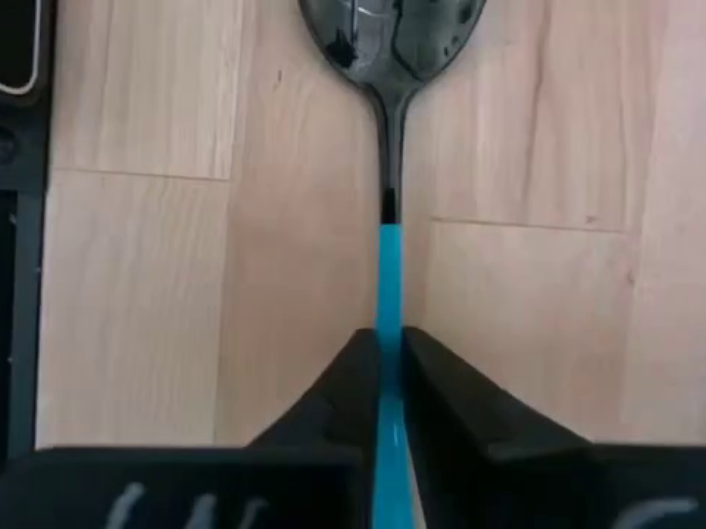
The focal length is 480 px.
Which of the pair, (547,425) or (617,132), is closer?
(547,425)

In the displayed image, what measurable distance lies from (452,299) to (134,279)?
2.66 inches

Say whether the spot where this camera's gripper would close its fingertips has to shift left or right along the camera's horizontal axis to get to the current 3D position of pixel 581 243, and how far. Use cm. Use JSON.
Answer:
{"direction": "right", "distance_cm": 4.1}

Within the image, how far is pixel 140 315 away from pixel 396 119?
68 mm

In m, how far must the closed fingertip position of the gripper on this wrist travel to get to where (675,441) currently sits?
0.07

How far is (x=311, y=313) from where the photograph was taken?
10.1 cm

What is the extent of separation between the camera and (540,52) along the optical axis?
98 mm

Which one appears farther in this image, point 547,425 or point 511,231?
point 511,231

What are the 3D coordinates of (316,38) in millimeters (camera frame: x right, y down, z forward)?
(-7, -45, 95)

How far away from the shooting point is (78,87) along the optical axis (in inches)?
3.85

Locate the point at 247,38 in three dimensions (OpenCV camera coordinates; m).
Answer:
(-0.022, -0.046, 0.097)

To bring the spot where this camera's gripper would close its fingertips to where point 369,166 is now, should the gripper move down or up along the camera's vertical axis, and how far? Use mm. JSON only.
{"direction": "up", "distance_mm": 39}

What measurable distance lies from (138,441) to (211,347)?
28 mm

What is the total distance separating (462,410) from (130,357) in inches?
2.82

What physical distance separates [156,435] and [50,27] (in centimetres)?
8.9

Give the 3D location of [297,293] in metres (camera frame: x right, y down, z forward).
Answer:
(-0.012, 0.006, 0.101)

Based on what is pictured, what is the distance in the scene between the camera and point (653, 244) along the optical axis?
103 mm

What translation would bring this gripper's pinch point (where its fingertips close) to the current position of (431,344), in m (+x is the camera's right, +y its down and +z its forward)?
(0.009, -0.003, -0.014)

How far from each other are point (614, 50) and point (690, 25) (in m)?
0.02

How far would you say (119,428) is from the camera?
102 mm

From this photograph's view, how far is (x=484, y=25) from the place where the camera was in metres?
0.10

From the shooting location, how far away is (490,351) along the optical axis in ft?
0.34

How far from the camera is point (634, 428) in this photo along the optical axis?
0.11 meters

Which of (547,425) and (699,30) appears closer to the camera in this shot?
(547,425)

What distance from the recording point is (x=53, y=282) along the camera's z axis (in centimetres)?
10.2
